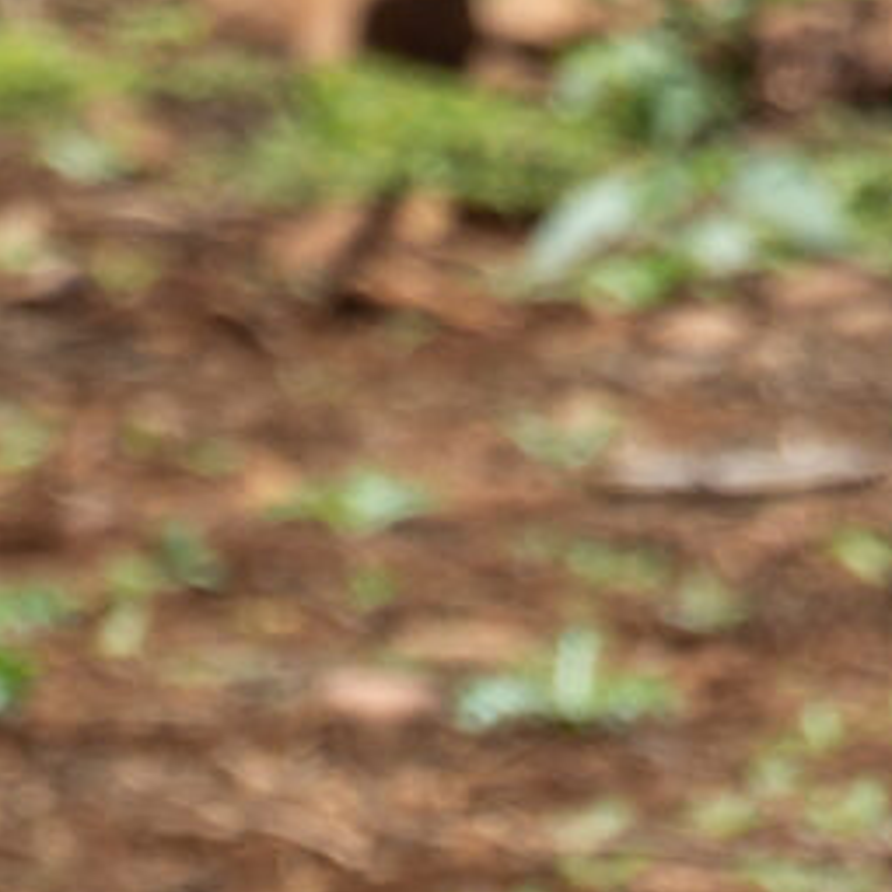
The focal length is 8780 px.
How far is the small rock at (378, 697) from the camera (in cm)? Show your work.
Edges: (318, 694), (437, 704)
Actual span ≈ 35.7 cm
Apparent span = √((437 - 318)² + (704 - 694)²) = 119 px
Distance = focal length × actual span / apparent span = 8780 × 35.7 / 119 = 2634.0 cm
